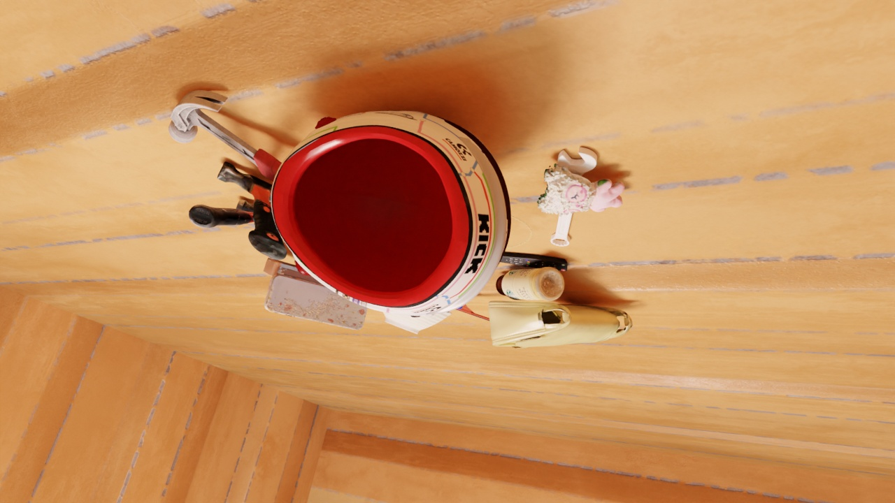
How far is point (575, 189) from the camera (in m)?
0.794
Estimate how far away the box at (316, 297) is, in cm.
132.7
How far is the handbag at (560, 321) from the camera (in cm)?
118.1
